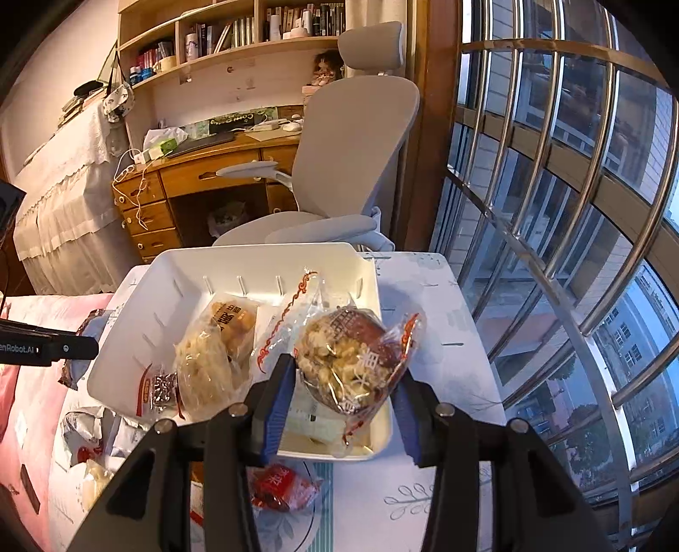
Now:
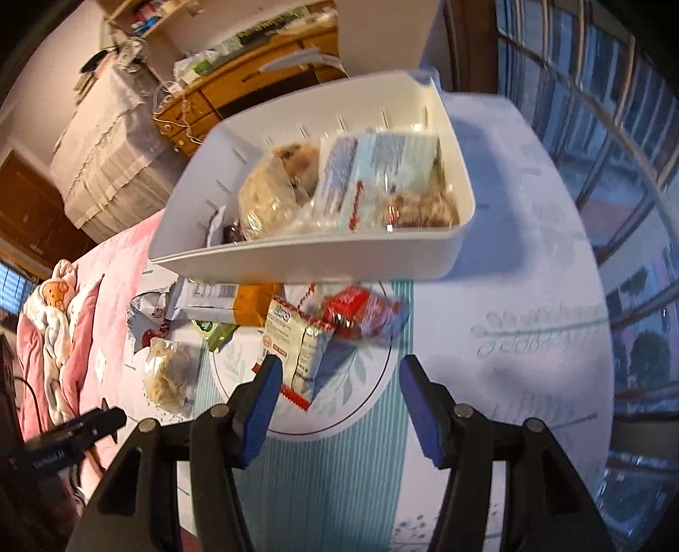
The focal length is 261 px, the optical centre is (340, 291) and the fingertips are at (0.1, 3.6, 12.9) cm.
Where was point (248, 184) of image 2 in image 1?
[186, 344]
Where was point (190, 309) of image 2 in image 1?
[128, 453]
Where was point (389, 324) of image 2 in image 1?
[312, 499]
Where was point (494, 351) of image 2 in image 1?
[404, 514]
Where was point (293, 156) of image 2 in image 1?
[231, 321]
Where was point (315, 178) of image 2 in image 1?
[249, 349]
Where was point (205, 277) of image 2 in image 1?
[141, 425]
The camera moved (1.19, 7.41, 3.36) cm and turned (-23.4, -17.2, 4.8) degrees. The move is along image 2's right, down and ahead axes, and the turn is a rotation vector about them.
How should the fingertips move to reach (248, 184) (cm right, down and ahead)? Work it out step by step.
Match in image 1: (186, 344)
Lens distortion: too large to triangulate
Depth by eye ≈ 25.0 cm
Right of the camera ≈ -10.0 cm
Down from the camera ≈ -11.6 cm
From the fingertips = (right, down, depth) - fingertips = (-10.0, -11.6, 25.0) - (0.1, 3.6, 12.9) = (-10.1, -15.2, 12.1) cm
Would closing now pinch that exact spot? no
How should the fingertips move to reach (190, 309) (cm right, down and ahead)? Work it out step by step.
Match in image 1: (128, 453)
Lens distortion: too large to triangulate
Depth by eye ≈ 23.6 cm
Right of the camera ≈ -15.5 cm
Down from the camera ≈ 1.8 cm
From the fingertips = (right, down, depth) - fingertips = (-15.5, 1.8, 23.6) - (0.1, 3.6, 12.9) = (-15.6, -1.8, 10.7) cm
Would closing now pinch that exact spot? no
